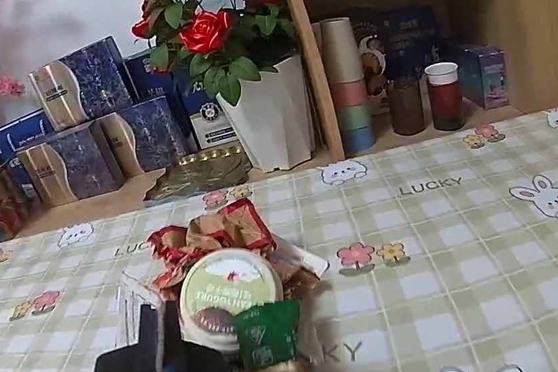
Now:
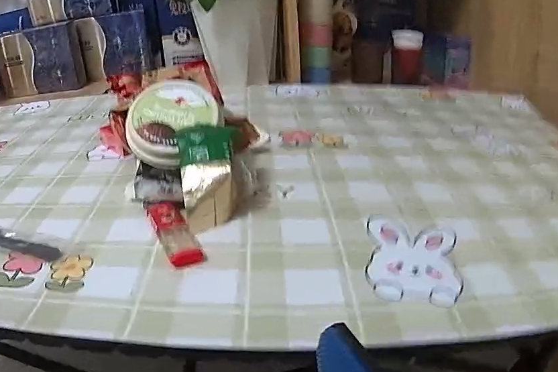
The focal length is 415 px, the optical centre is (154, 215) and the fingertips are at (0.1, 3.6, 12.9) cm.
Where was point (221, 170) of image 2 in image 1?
[287, 369]
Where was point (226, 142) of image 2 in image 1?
[289, 334]
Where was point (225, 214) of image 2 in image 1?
out of view
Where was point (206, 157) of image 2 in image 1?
[270, 360]
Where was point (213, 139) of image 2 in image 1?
[275, 333]
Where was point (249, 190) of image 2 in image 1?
[317, 365]
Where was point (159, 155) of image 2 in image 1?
[219, 344]
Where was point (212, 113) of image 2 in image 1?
[268, 286]
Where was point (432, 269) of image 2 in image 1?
out of view
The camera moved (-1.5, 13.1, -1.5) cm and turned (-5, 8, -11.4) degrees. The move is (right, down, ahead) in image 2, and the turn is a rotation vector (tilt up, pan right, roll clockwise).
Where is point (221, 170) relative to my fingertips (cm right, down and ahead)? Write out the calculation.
Same point in image 1: (287, 369)
Lens distortion: too large to triangulate
Depth by eye ~ 29.4 cm
Right of the camera = (x - centre x) * depth / focal length = (221 - 154) * 29.4 / 415 = 4.7 cm
Down from the camera = (y - centre y) * depth / focal length = (170 - 215) * 29.4 / 415 = -3.2 cm
Offset = (right, down, depth) - fingertips = (4.7, -3.2, 29.4) - (0.1, 3.6, 12.9) = (4.6, -6.8, 16.5) cm
Would the fingertips close on that exact spot? no
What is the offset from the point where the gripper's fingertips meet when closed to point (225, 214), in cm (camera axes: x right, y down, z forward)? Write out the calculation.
Same point in image 1: out of view, so can't triangulate
Depth by eye ~ 30.9 cm
Right of the camera = (x - centre x) * depth / focal length = (225 - 154) * 30.9 / 415 = 5.3 cm
Down from the camera = (y - centre y) * depth / focal length = (214 - 215) * 30.9 / 415 = -0.1 cm
Offset = (right, down, depth) - fingertips = (5.3, -0.1, 30.9) - (0.1, 3.6, 12.9) = (5.2, -3.7, 18.0) cm
Would the fingertips close on that exact spot? no
